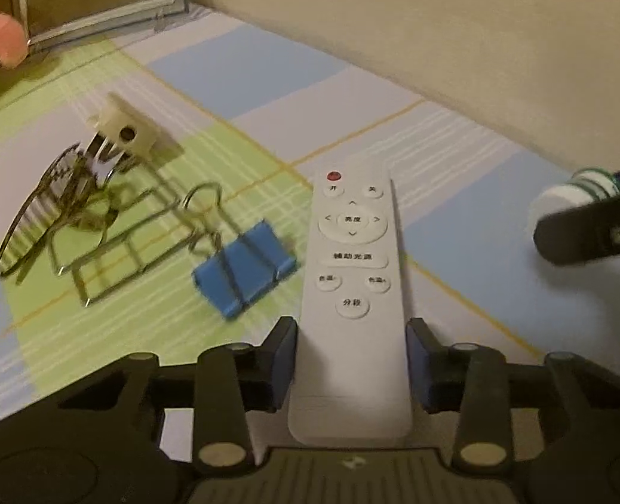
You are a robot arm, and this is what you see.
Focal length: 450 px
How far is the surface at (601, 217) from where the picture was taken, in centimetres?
Roughly 11 cm.
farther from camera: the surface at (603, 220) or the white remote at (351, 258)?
The white remote at (351, 258).
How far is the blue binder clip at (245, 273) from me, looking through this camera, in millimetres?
Roughly 185 mm.
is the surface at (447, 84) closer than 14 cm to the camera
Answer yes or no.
No.
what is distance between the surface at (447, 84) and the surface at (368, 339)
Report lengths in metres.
Roughly 0.20 m.
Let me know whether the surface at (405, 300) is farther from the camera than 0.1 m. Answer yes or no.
Yes.
